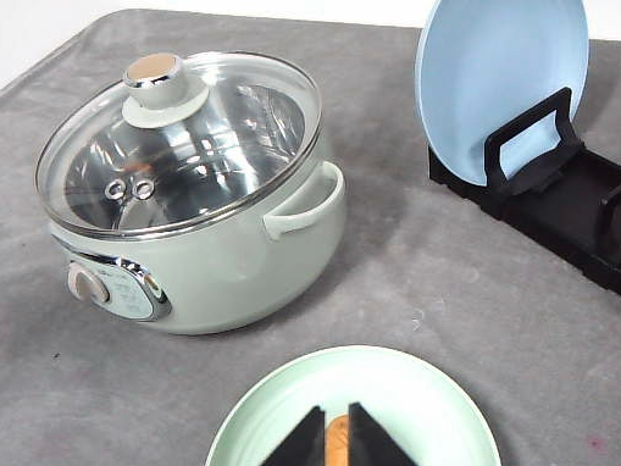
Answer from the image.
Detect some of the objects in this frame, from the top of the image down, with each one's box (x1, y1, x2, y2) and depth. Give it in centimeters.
- light blue plate: [415, 0, 589, 185]; 50.3 cm
- glass pot lid: [35, 52, 321, 238]; 52.8 cm
- light green electric pot: [37, 52, 345, 334]; 51.0 cm

